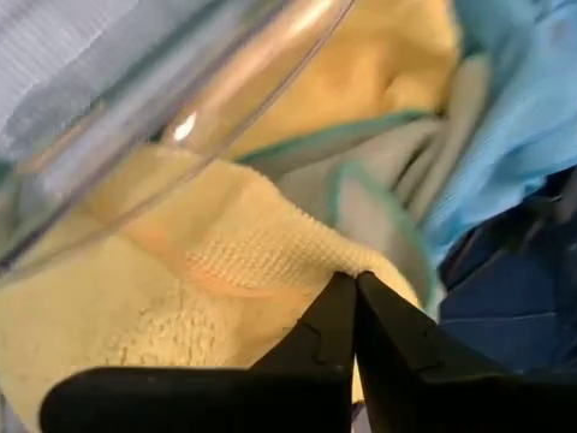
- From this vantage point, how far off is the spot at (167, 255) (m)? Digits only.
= 0.133
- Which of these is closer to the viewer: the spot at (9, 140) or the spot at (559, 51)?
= spot at (9, 140)
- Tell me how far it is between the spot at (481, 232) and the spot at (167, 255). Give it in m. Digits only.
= 0.254
